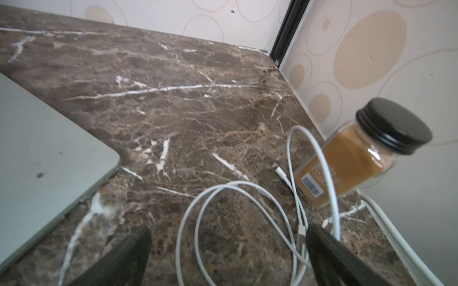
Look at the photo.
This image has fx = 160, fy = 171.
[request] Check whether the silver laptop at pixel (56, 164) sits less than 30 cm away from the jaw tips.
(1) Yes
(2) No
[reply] 1
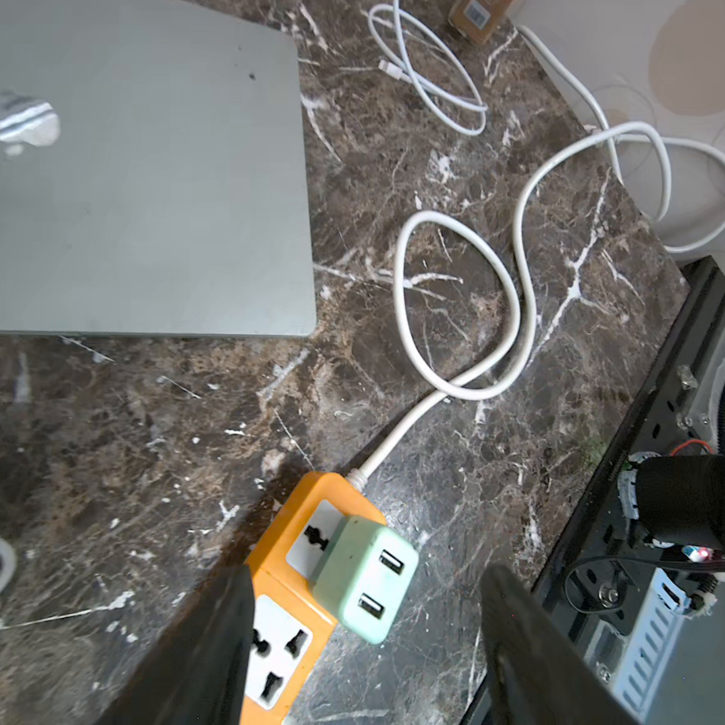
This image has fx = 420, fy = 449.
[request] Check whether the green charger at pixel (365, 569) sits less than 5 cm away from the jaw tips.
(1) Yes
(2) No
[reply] 2
